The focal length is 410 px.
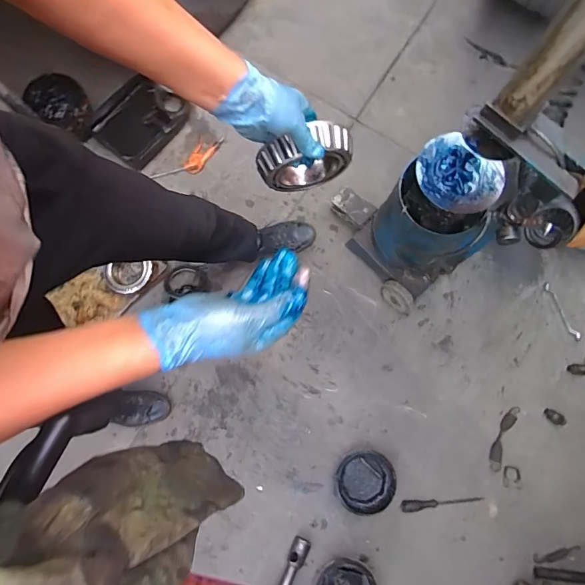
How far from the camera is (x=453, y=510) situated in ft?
3.853

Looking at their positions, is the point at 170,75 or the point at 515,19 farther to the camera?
the point at 515,19

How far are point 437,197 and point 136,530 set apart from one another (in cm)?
77.3

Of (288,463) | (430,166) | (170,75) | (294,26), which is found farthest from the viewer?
(294,26)

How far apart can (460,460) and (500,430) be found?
0.494ft

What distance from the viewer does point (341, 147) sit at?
55.0 cm

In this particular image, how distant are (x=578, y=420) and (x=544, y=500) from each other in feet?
0.797

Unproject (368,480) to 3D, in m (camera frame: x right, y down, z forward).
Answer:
(0.207, 0.510, 1.129)

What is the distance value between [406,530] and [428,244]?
2.628 ft

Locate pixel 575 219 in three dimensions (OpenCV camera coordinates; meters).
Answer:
(0.607, -0.157, 0.891)

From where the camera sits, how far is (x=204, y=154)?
1326 millimetres

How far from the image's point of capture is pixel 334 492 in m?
1.124

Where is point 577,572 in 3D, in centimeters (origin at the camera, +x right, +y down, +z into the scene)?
(75.3, 73.9, 109.7)

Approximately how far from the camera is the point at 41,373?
316 millimetres

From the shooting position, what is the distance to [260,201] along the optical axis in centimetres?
131.9

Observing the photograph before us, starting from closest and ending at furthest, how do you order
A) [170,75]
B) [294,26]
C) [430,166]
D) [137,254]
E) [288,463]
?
[170,75]
[137,254]
[430,166]
[288,463]
[294,26]

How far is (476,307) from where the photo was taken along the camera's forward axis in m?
1.287

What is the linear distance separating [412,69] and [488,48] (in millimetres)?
276

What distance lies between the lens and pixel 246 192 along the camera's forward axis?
4.341 feet

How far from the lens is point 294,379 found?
1.203m

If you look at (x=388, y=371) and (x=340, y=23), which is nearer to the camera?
(x=388, y=371)

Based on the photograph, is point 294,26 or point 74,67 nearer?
point 74,67

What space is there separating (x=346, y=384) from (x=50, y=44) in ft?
4.382
